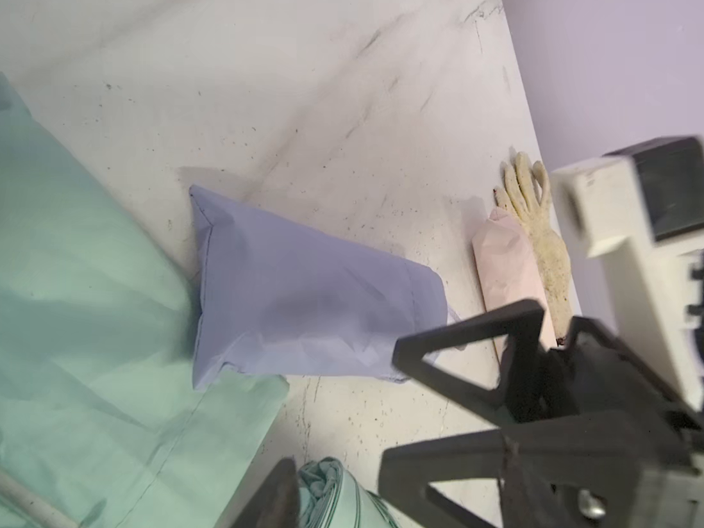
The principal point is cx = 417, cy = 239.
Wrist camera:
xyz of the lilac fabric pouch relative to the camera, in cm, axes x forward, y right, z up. 23.4, -5.4, -3.2
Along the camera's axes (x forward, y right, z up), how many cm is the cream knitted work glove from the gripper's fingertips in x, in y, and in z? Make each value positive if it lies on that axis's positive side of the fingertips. 40.3, 12.2, 9.4
